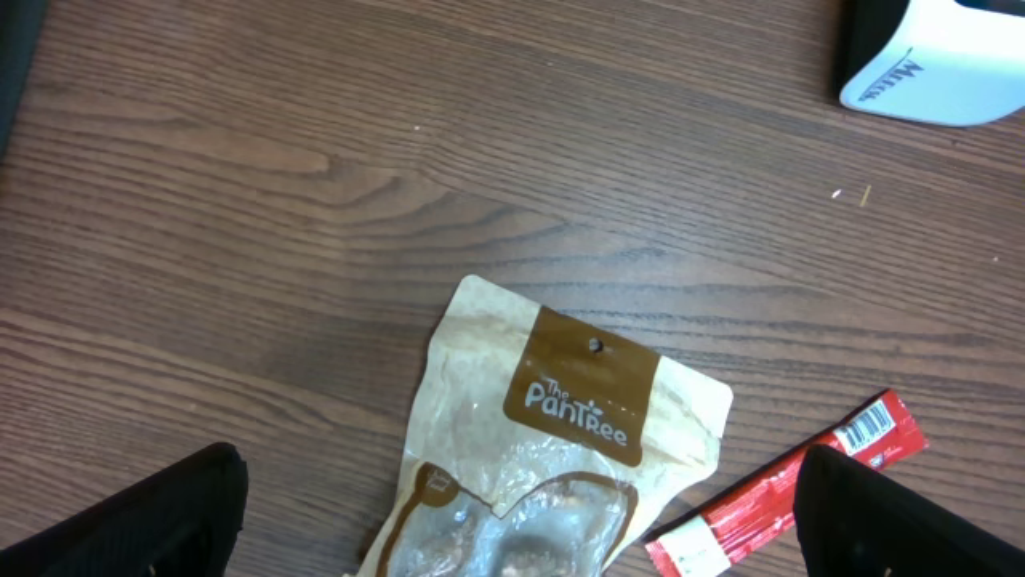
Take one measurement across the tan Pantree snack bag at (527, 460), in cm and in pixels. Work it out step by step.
True span: about 13.6 cm
Edges: (408, 423), (665, 503)
Span in pixels = sqrt((665 - 408)^2 + (503 - 423)^2) = 269 px
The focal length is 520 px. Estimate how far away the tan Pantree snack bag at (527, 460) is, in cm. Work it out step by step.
Depth = focal length * true span / span in pixels = 520 * 13.6 / 269 = 26.3 cm
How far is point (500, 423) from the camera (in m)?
0.246
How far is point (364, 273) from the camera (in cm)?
27.9
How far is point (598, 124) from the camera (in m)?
0.290
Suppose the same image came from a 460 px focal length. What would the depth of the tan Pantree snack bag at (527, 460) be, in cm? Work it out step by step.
Depth = focal length * true span / span in pixels = 460 * 13.6 / 269 = 23.3 cm
